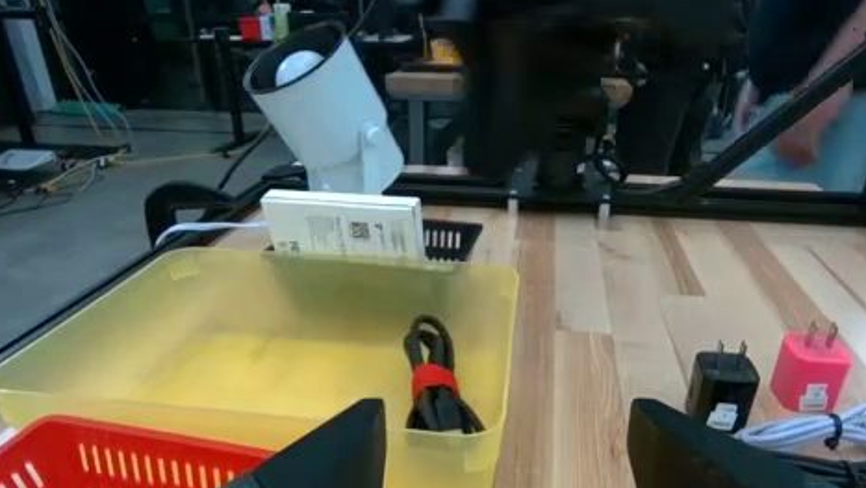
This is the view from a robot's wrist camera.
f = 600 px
<question>To spot the pink charger near (813, 364) near the beginning of an edge-to-edge sweep of the photo, should the sweep begin at the left or right edge?</question>
<answer>right</answer>
<question>To look directly at the black plug adapter near (722, 390), should a person facing the camera head-on turn right or left?</question>
<answer>left</answer>
<question>If someone accidentally deleted half the image and the black plug adapter near (722, 390) survived, which half went, left or right?</question>
<answer>left</answer>
